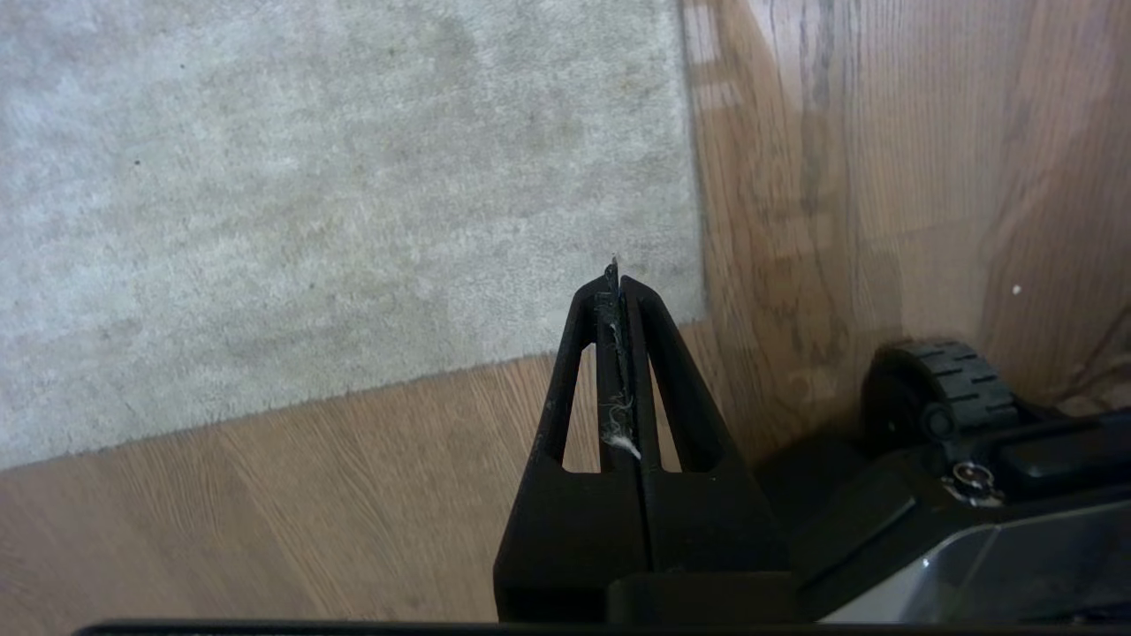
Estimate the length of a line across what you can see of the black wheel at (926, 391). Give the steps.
Real span ≈ 12.3 cm
Endpoints: (862, 400), (1003, 382)
Span in the image = √((1003 - 862)² + (400 - 382)²) = 142 px
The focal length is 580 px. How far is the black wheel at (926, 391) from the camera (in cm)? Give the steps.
Distance from the camera = focal length × real span / span in the image = 580 × 12.3 / 142 = 50.2 cm
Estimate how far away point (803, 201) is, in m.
0.504
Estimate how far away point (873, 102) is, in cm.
47.2
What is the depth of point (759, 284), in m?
0.535
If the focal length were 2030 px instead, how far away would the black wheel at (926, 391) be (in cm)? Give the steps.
Distance from the camera = focal length × real span / span in the image = 2030 × 12.3 / 142 = 175.8 cm
